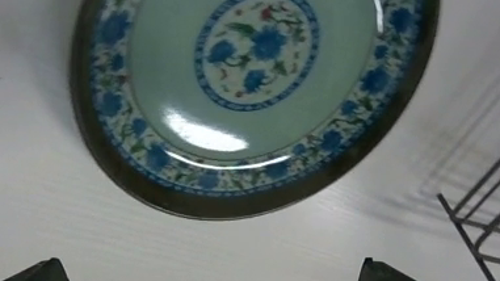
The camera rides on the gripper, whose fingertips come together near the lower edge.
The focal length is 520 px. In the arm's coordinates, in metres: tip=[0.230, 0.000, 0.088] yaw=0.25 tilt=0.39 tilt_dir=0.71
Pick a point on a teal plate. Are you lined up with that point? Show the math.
Teal plate: pixel (255, 41)
Where the gripper would land: (143, 125)
Offset right in the picture ≈ 0.049 m
Offset up in the picture ≈ 0.029 m
Picture right, in the arm's axes = (cos(yaw), sin(yaw)) = (cos(0.25), sin(0.25)) = (0.969, 0.247)
Picture up, in the arm's axes = (-sin(yaw), cos(yaw)) = (-0.247, 0.969)
Move = offset right × picture right + offset up × picture up = 0.049 × (0.969, 0.247) + 0.029 × (-0.247, 0.969) = (0.040, 0.040) m
New position = tip + move = (0.230, 0.000) + (0.040, 0.040) = (0.270, 0.040) m
Length of the move = √(0.040² + 0.040²) = 0.057 m
Lined up (within 0.02 m)? 0.057 ≥ 0.02, so no
